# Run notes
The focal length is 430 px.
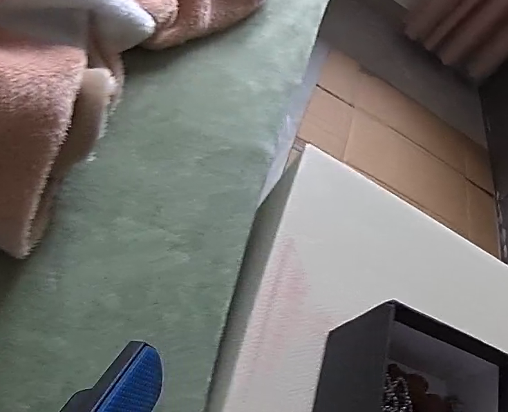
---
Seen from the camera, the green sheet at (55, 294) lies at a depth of 19 cm.
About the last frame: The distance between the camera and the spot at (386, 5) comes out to 149 cm.
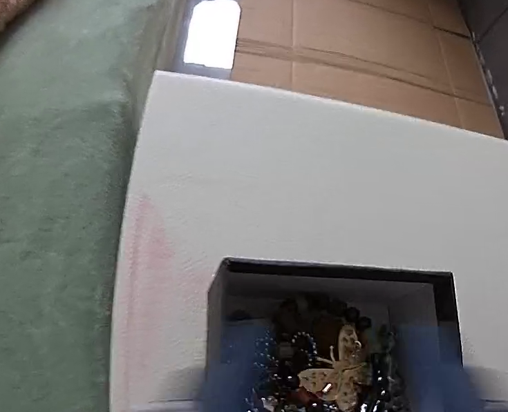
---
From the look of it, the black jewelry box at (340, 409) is 17 cm from the camera.
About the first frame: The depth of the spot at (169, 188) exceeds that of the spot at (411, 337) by 4 cm.
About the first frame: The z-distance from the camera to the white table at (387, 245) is 29 cm.
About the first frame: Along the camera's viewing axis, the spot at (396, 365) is 22 cm out.
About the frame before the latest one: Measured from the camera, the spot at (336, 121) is 108 cm away.
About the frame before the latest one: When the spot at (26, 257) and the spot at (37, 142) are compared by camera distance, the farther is the spot at (26, 257).
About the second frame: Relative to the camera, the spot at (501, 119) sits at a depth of 94 cm.
